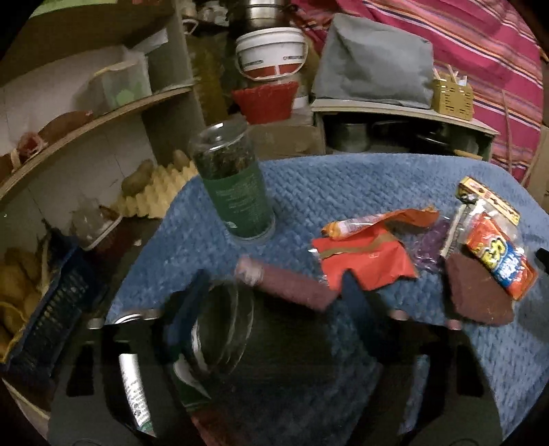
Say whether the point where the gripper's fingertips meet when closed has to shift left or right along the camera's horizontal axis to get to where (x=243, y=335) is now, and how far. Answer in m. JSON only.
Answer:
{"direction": "left", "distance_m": 0.025}

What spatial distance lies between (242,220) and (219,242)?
0.053 m

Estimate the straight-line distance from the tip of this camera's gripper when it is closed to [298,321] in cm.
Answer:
5.6

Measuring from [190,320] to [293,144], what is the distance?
0.570m

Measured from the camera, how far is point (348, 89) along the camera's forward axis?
68.8 centimetres

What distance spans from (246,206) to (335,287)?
0.106m

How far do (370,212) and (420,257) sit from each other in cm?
8.8

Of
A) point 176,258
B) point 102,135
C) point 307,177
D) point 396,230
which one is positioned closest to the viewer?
point 396,230

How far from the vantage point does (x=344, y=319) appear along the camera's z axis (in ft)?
0.489

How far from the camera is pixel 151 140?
66.6cm

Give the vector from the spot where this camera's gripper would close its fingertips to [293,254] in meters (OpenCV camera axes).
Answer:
(0.020, 0.001, 0.081)

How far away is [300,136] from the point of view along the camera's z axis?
22.41 inches

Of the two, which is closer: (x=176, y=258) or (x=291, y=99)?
(x=176, y=258)

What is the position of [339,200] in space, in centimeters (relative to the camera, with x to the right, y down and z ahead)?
(8.3, -2.3, 26.3)

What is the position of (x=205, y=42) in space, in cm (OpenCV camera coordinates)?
(-27.2, -69.1, 58.3)

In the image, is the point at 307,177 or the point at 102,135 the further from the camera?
the point at 102,135

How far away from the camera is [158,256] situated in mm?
236

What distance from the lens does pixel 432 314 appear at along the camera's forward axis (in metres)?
0.128

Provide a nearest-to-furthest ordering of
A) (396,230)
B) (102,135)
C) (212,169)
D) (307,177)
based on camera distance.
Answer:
(212,169) < (396,230) < (307,177) < (102,135)

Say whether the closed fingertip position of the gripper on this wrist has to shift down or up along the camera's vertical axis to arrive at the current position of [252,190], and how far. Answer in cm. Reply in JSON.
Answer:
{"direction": "up", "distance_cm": 6.0}

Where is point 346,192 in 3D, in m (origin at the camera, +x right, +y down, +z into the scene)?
(0.097, -0.035, 0.271)

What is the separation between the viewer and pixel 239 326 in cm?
15.6

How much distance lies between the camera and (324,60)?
659mm

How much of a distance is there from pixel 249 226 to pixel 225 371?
14.0 cm

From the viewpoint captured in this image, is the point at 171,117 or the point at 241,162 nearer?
the point at 241,162

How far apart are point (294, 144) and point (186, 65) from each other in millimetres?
419

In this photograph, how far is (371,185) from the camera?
0.273m
